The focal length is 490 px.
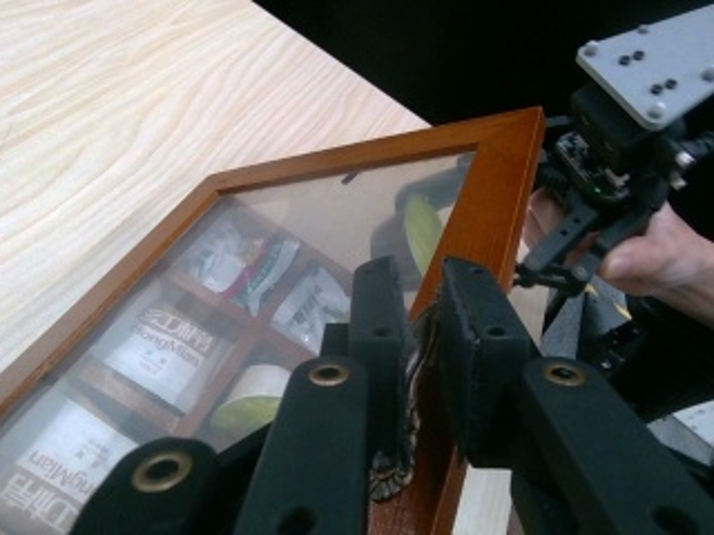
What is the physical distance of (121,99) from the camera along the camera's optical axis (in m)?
0.37

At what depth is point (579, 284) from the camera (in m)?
0.23

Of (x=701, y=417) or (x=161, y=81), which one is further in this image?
(x=701, y=417)

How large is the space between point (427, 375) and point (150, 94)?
368 millimetres

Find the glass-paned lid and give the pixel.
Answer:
[235,268]

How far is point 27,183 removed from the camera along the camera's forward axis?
1.003 feet

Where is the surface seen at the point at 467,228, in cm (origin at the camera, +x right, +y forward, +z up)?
(3.8, 16.5, 1.3)

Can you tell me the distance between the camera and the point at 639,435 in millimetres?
58

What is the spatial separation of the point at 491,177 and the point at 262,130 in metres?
0.29

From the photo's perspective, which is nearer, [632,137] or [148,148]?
[632,137]

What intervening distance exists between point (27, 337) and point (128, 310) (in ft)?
0.22

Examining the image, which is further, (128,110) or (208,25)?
(208,25)

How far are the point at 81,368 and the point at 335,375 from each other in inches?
7.47

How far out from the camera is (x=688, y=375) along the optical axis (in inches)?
17.23

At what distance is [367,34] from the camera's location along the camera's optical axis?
78.3cm

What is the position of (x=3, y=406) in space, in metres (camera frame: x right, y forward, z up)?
(-0.142, 0.198, -0.056)

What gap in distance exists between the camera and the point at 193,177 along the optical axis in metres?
0.36

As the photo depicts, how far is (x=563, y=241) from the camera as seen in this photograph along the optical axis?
236 millimetres
